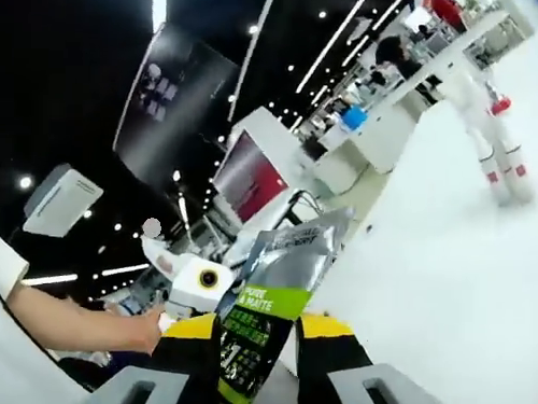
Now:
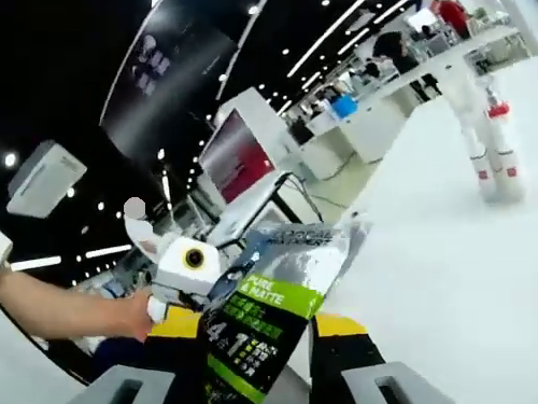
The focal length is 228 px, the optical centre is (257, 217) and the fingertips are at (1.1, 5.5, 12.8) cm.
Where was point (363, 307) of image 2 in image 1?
[373, 320]
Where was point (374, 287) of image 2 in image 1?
[385, 299]
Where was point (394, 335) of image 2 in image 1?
[399, 346]
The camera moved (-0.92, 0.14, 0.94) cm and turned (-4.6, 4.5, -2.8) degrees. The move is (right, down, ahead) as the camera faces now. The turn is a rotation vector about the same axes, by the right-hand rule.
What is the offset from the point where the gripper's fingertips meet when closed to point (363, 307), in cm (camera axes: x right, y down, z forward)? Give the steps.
Same point in image 1: (373, 320)
Lens distortion: too large to triangulate
Depth ≈ 28.8 cm
Right of the camera ≈ 15.5 cm
Down from the camera ≈ 13.2 cm
Offset = (right, down, depth) - fingertips = (15.5, 13.2, 28.8) - (1.1, 5.5, 12.8) = (14.4, 7.7, 16.0) cm
Is that point where the fingertips would close? no
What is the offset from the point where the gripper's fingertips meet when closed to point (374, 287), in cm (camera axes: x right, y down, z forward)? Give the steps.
Same point in image 1: (385, 299)
Lens distortion: too large to triangulate
Depth ≈ 30.2 cm
Right of the camera ≈ 17.9 cm
Down from the camera ≈ 10.6 cm
Offset = (right, down, depth) - fingertips = (17.9, 10.6, 30.2) - (1.1, 5.5, 12.8) = (16.8, 5.1, 17.4) cm
Is that point where the fingertips would close? no
